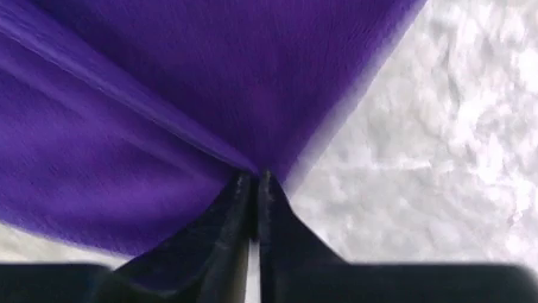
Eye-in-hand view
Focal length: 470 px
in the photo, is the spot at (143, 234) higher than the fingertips No.
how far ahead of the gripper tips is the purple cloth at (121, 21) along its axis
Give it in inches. 0.9
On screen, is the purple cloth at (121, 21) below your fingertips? No.
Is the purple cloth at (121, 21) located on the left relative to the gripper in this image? Yes.
